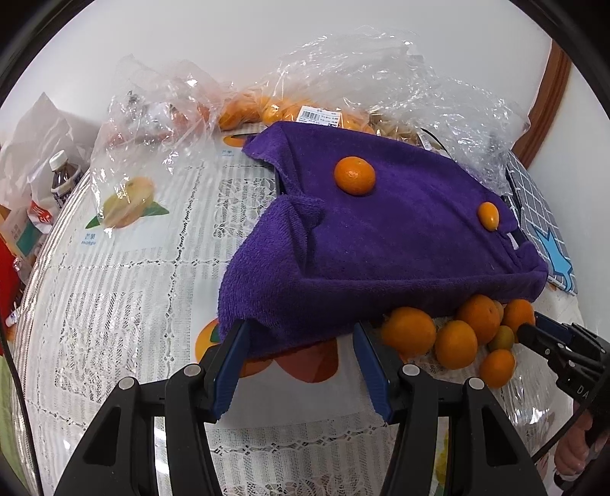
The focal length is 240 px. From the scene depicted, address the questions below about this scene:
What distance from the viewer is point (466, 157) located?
0.904 feet

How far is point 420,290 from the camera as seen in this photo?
126 millimetres

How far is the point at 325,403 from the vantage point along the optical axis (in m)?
0.113

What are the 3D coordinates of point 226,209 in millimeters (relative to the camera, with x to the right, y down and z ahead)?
(-61, -45, 183)

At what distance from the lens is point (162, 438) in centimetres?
8.4

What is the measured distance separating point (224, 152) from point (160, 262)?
0.504 feet

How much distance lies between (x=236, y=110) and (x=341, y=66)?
177mm

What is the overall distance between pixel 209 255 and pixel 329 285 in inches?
3.52

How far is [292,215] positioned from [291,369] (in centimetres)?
9.2

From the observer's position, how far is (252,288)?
11.5 centimetres

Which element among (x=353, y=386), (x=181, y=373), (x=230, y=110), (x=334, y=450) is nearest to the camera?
(x=181, y=373)

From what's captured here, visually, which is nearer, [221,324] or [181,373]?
[181,373]

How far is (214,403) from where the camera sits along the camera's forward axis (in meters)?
0.064

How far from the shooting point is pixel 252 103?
0.278 m

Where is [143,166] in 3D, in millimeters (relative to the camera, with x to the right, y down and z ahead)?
(-152, -95, 176)

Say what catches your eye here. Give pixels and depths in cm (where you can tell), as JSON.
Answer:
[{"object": "bottle", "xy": [63, 179]}, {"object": "mandarin", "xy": [355, 176], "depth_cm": 19.6}]

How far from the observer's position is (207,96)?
0.217 m

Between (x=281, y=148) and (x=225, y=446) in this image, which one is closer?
(x=225, y=446)
